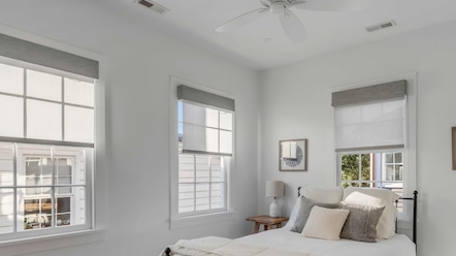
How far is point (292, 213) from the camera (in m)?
3.64
